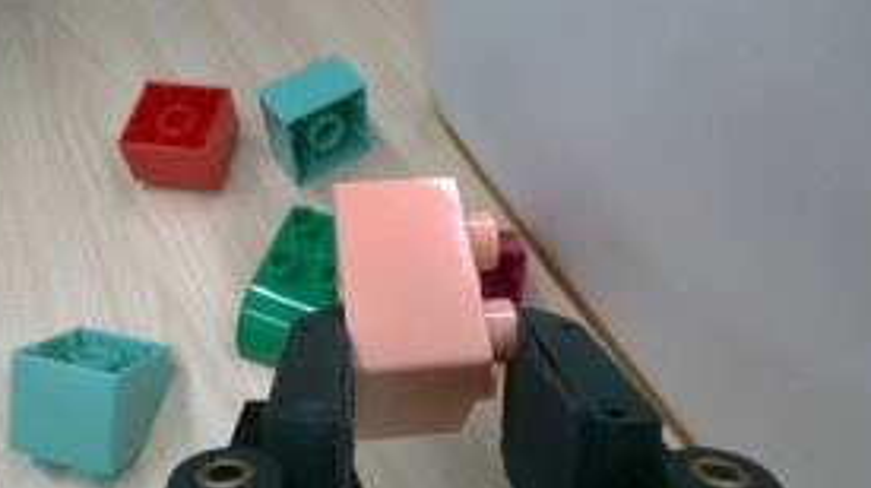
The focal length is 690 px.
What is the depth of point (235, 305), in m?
0.22
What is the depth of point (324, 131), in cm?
24.2
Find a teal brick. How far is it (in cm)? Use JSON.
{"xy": [318, 122], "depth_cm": 23.1}
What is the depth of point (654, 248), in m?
0.16
